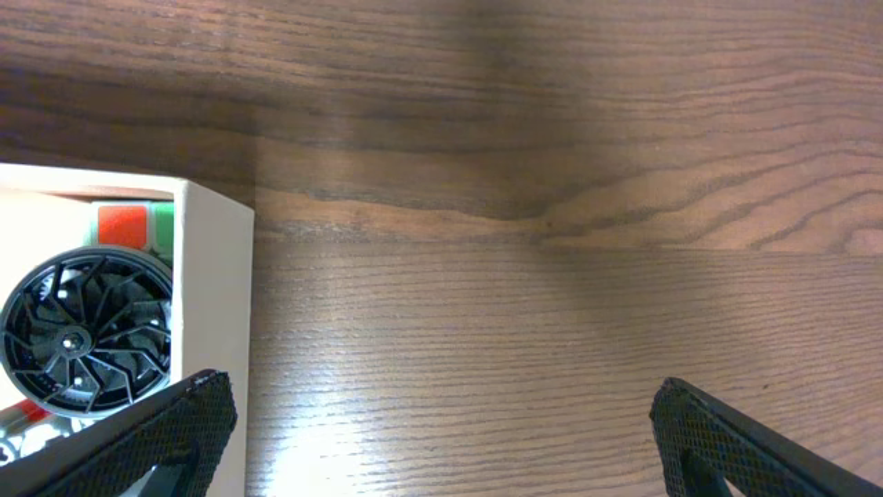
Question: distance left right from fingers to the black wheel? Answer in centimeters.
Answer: It's 10.4cm to the left.

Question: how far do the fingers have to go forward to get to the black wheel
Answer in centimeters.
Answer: The black wheel is 3.9cm ahead.

